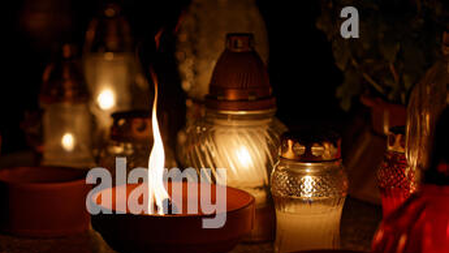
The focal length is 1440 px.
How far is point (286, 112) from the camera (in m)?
2.308
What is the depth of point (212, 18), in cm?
197.9
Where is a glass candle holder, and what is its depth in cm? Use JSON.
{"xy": [240, 128], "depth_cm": 167.3}
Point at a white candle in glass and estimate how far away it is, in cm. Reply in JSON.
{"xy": [307, 228], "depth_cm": 156.9}
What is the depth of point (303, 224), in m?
1.568
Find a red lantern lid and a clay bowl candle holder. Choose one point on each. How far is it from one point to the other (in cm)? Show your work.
Red lantern lid: pixel (240, 78), depth ≈ 162.9 cm
Clay bowl candle holder: pixel (172, 230), depth ≈ 148.2 cm
Offset in the image plane ≈ 18.6 cm
Depth offset = 162.9 - 148.2 = 14.7 cm
Distance = √(offset in the image plane² + depth offset²) = √(18.6² + 14.7²) = 23.7 cm
